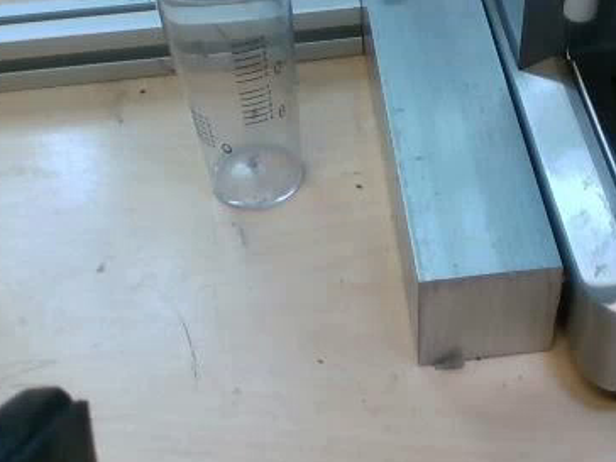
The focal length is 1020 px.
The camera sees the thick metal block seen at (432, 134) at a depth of 38.8 cm.
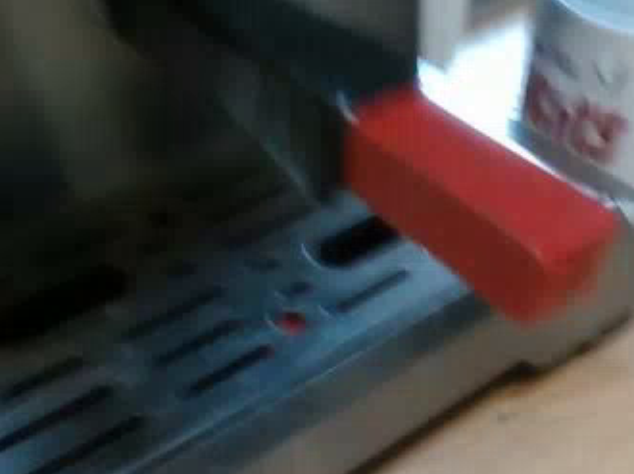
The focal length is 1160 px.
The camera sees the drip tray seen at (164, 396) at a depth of 33.8 cm.
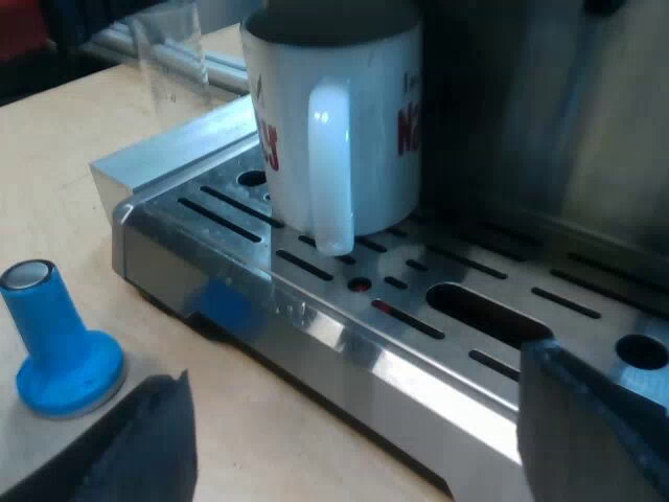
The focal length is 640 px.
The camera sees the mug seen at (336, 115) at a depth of 24.5 cm.
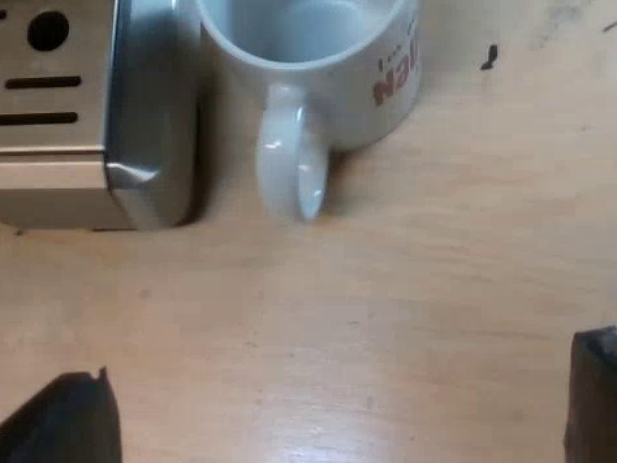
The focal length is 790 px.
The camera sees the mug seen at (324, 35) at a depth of 37.5 cm.
